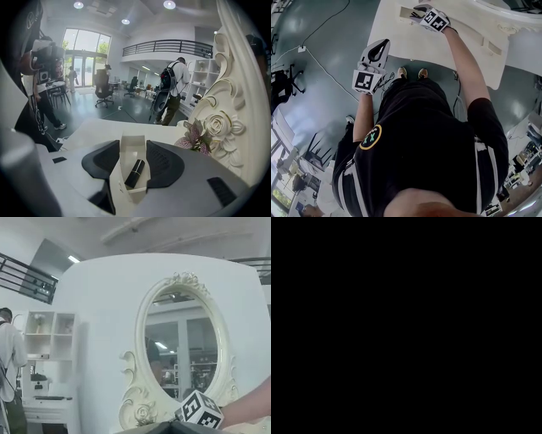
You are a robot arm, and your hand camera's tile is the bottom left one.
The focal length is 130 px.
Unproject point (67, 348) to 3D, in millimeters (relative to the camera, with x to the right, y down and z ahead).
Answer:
(-931, 263, 1696)

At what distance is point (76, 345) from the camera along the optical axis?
1810mm

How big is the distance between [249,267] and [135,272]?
4.365 ft

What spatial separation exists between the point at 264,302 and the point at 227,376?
77.6 cm

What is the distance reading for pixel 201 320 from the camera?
727 mm

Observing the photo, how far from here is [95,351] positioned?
5.663ft

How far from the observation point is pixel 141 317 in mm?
516

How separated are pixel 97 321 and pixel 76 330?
0.319 meters

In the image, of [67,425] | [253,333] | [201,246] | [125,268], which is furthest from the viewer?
[201,246]

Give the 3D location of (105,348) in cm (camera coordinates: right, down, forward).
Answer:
(-39.0, 27.6, 165.3)

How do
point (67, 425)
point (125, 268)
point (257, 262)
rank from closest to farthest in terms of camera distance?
point (67, 425) < point (125, 268) < point (257, 262)

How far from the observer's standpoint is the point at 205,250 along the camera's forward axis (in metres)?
4.345

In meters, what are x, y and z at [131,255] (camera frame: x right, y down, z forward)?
(-0.086, -1.062, 1.962)

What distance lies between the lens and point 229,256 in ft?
12.633

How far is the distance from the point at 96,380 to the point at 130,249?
5.148m

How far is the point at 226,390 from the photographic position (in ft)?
1.647

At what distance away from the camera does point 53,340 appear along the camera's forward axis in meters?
1.606

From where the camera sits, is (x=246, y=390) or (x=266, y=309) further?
(x=266, y=309)

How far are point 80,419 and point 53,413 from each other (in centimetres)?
61.2

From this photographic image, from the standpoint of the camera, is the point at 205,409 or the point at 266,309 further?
the point at 266,309

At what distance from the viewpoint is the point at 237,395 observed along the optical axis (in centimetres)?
49.6

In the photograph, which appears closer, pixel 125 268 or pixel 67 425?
pixel 67 425

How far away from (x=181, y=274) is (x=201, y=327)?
32.9 centimetres
